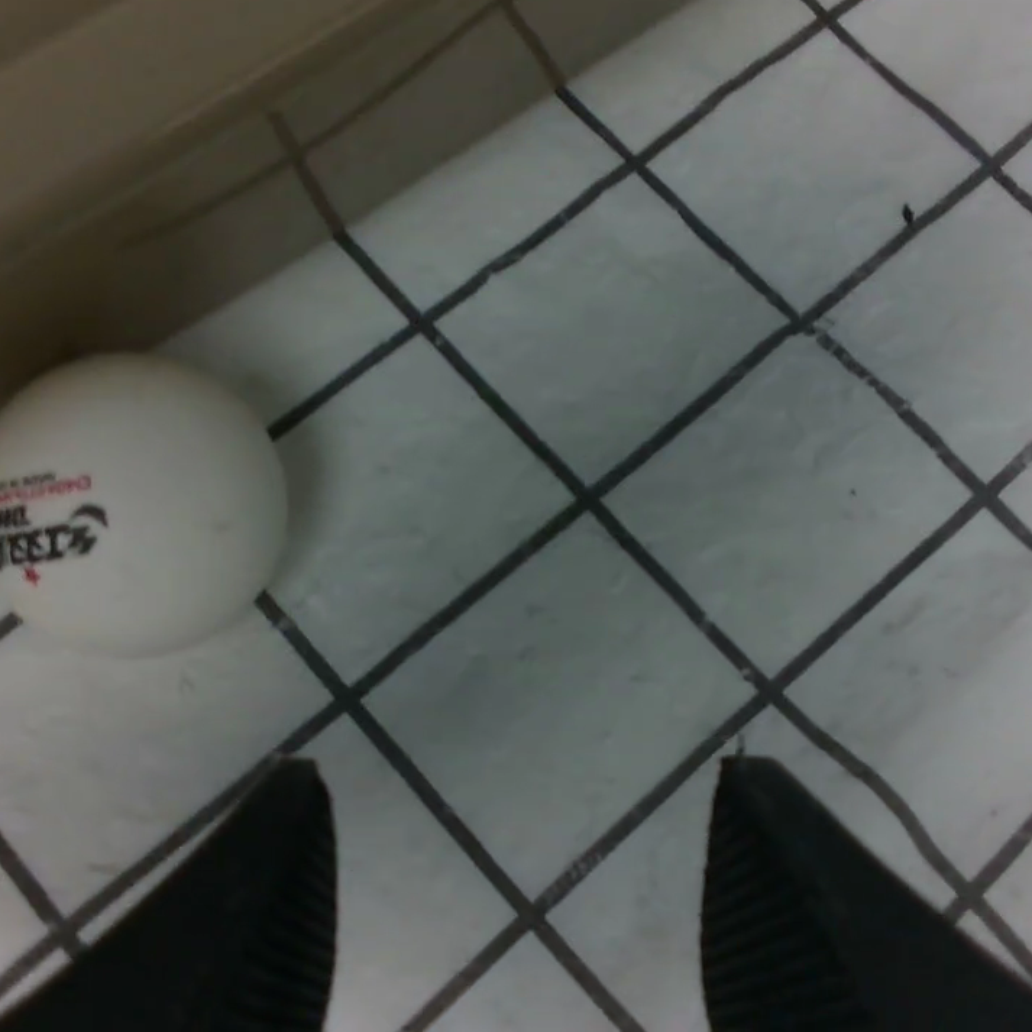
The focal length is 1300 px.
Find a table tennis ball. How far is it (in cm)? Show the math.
Location: (128, 501)
Edge pixels: (130, 355), (130, 654)
Apparent span = 654 - 355 = 299 px
Physical span: about 3.8 cm
Distance = focal length * physical span / apparent span = 1300 * 3.8 / 299 = 16.5 cm
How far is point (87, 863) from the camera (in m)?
0.176
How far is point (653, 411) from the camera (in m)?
0.206
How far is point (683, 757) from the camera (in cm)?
18.6
